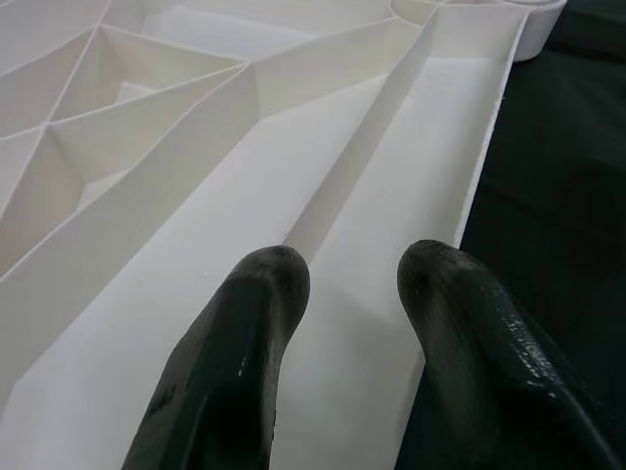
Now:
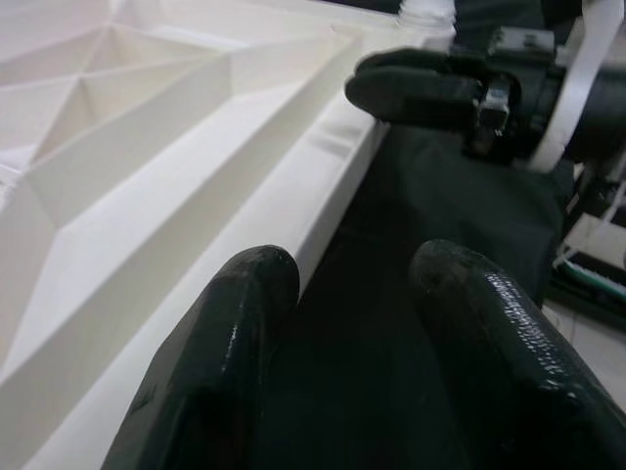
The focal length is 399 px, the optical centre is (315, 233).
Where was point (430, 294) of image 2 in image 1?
on the gripper
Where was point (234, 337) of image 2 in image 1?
on the gripper
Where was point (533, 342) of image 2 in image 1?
on the gripper
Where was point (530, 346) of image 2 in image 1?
on the gripper
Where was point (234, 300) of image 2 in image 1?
on the gripper
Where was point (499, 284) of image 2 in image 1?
on the gripper
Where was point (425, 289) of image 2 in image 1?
on the gripper
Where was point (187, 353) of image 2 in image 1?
on the gripper
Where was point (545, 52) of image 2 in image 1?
out of view
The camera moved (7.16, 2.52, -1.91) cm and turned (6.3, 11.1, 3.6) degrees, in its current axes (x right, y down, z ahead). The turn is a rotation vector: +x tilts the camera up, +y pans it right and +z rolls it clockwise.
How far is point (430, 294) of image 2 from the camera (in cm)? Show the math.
In image 1: it moves with the camera, so can't triangulate
Depth ≈ 8.7 cm
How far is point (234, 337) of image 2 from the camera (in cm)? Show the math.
In image 1: it moves with the camera, so can't triangulate
Depth ≈ 6.2 cm
